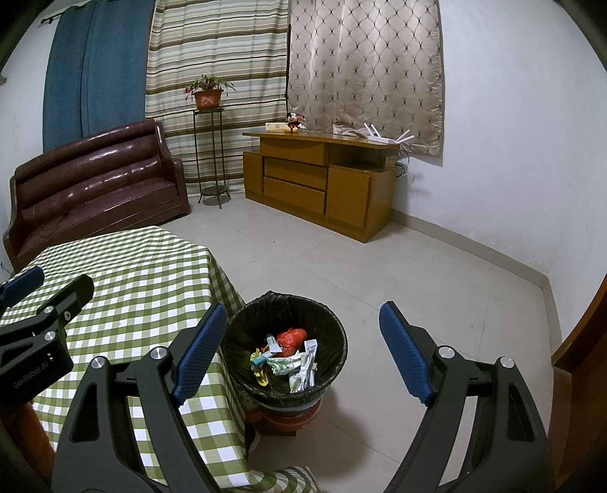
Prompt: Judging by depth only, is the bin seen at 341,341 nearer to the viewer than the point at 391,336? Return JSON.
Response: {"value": false}

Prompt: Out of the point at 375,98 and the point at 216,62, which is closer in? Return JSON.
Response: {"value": "point at 375,98"}

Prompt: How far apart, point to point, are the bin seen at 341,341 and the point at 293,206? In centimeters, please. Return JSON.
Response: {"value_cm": 151.5}

